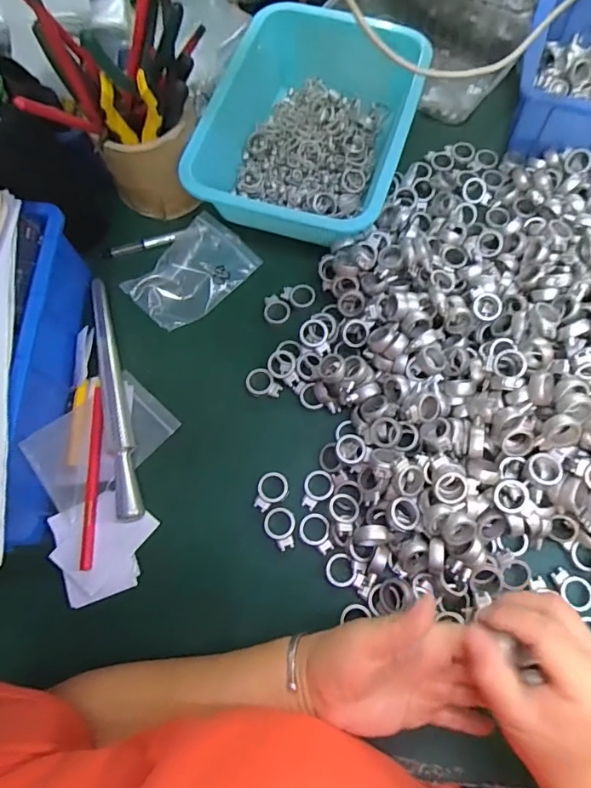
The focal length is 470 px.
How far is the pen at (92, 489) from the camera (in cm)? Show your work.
Opposite edges: (101, 388), (84, 571)
Physical size parallel to the image plane ≈ 16.5 cm
Apparent size = √((101 - 84)² + (571 - 388)²) = 184 px
Distance = focal length × physical size / apparent size = 470 × 16.5 / 184 = 42.1 cm
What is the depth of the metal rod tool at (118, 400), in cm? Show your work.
Opposite edges: (100, 280), (131, 521)
Physical size parallel to the image plane ≈ 22.7 cm
Apparent size = √((131 - 100)² + (521 - 280)²) = 243 px
Distance = focal length × physical size / apparent size = 470 × 22.7 / 243 = 43.9 cm
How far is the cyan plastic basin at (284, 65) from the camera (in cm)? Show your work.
Opposite edges: (340, 11), (266, 231)
Physical size parallel to the image plane ≈ 24.2 cm
Apparent size = √((340 - 266)² + (231 - 11)²) = 232 px
Distance = focal length × physical size / apparent size = 470 × 24.2 / 232 = 49.0 cm
